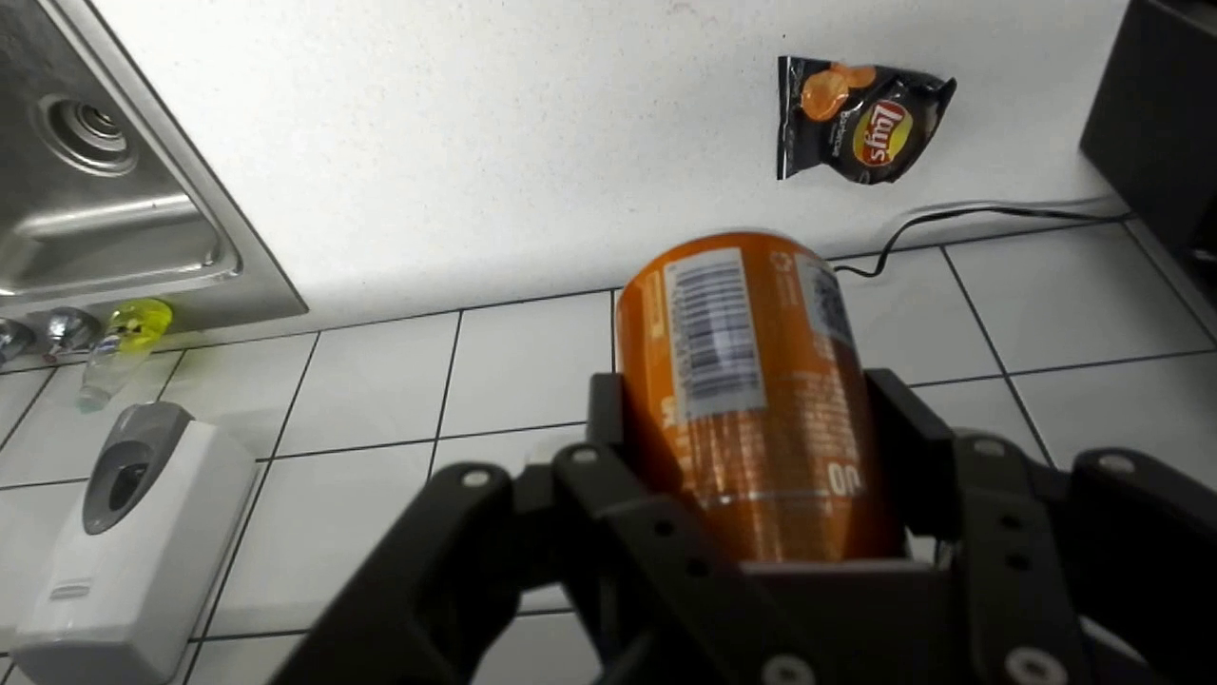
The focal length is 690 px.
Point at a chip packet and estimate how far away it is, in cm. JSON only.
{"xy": [859, 110], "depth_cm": 66.4}
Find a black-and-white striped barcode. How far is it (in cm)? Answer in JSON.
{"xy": [711, 334], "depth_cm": 14.3}
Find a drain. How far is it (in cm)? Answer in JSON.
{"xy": [86, 141], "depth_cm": 89.3}
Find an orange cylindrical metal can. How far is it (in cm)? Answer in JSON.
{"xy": [749, 429], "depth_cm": 13.0}
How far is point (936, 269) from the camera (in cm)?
82.4
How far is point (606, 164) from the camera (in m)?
0.76
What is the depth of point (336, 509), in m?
0.74
